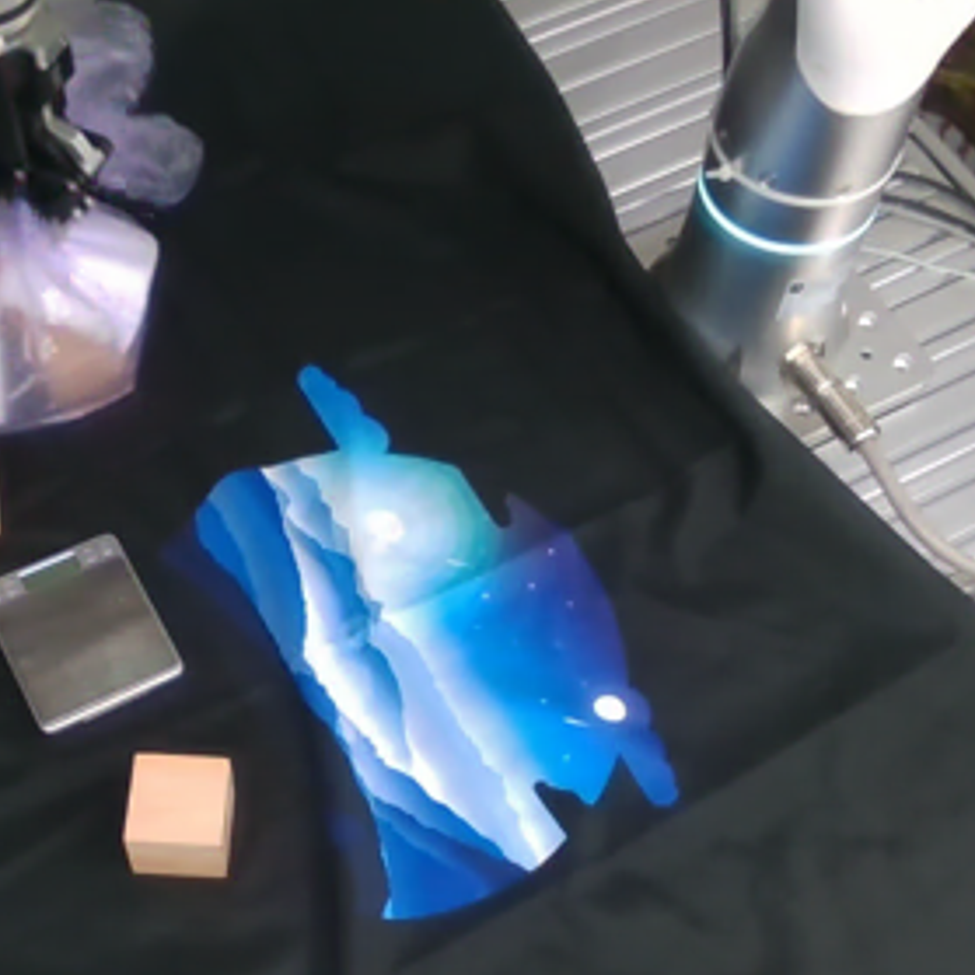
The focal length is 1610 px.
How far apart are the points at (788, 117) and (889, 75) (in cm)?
6.5
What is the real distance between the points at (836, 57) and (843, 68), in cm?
1.1
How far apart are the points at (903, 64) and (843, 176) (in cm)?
9.1
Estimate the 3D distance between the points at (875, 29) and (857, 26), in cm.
1.2
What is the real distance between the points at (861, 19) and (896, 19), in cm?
2.2
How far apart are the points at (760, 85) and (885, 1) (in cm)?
11.2
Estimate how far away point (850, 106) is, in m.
0.971
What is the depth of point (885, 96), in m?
0.968
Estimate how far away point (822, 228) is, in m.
1.066
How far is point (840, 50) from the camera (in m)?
0.926
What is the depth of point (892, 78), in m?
0.954
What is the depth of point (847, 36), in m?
0.915
